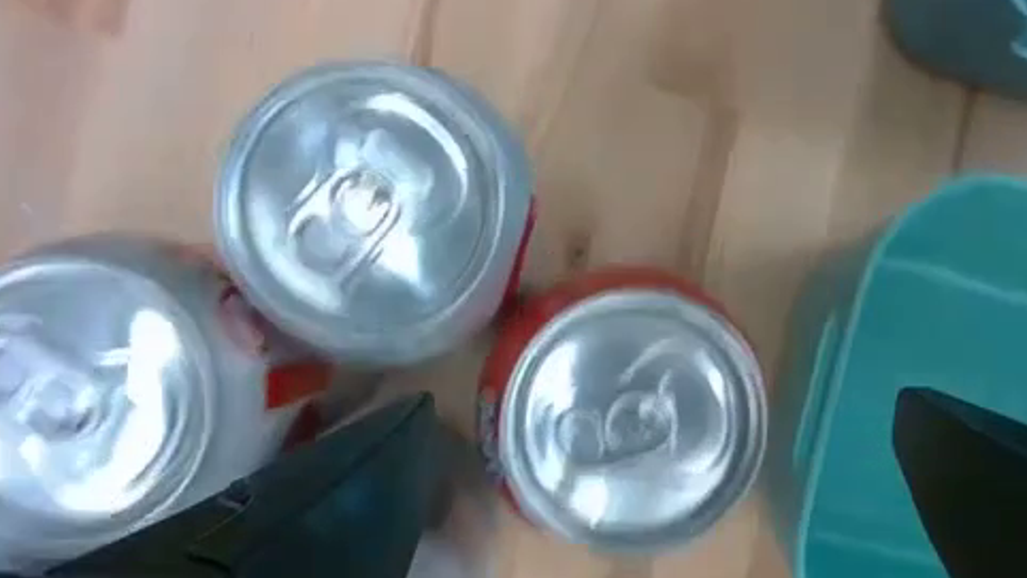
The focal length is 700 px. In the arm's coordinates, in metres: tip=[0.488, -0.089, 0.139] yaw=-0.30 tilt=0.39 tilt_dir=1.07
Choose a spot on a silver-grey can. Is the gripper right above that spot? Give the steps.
Silver-grey can: pixel (373, 188)
Spot straight below the gripper: (657, 406)
Error right in the picture ~ -0.055 m
Error up in the picture ~ 0.042 m
Picture right, in the arm's axes = (cos(yaw), sin(yaw)) = (cos(-0.30), sin(-0.30)) = (0.955, -0.296)
Picture up, in the arm's axes = (-sin(yaw), cos(yaw)) = (0.296, 0.955)
Move = error right * picture right + error up * picture up = -0.055 * (0.955, -0.296) + 0.042 * (0.296, 0.955) = (-0.040, 0.056) m
New position = tip + move = (0.488, -0.089) + (-0.040, 0.056) = (0.448, -0.033) m
Distance to move = sqrt((-0.040)**2 + 0.056**2) = 0.069 m
Lined up (within 0.02 m)? 0.069 >= 0.02, so no
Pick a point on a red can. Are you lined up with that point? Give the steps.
Red can: pixel (625, 406)
Spot straight below the gripper: (657, 406)
Error right in the picture ~ -0.006 m
Error up in the picture ~ 0.000 m
Picture right, in the arm's axes = (cos(yaw), sin(yaw)) = (cos(-0.30), sin(-0.30)) = (0.955, -0.296)
Picture up, in the arm's axes = (-sin(yaw), cos(yaw)) = (0.296, 0.955)
Move = error right * picture right + error up * picture up = -0.006 * (0.955, -0.296) + 0.000 * (0.296, 0.955) = (-0.006, 0.002) m
New position = tip + move = (0.488, -0.089) + (-0.006, 0.002) = (0.482, -0.087) m
Distance to move = sqrt((-0.006)**2 + 0.002**2) = 0.006 m
Lined up (within 0.02 m)? 0.006 < 0.02, so yes
